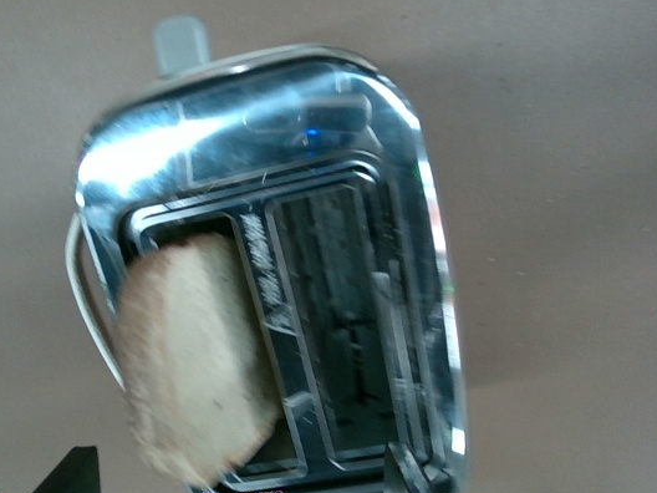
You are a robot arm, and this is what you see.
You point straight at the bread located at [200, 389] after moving 0.019 metres to the left and 0.014 metres up.
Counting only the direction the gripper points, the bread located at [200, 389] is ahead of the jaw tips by 0.028 metres.
